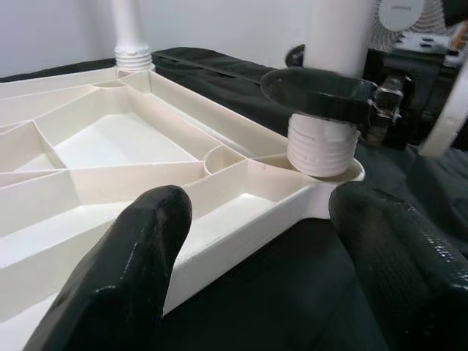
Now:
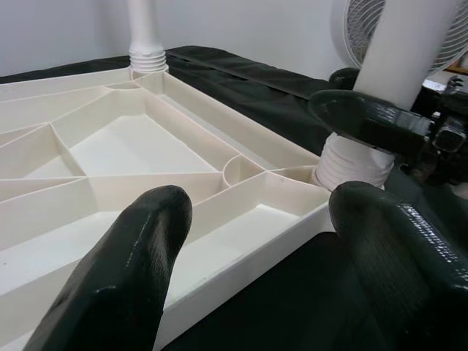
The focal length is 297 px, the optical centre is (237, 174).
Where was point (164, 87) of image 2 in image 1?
[151, 86]
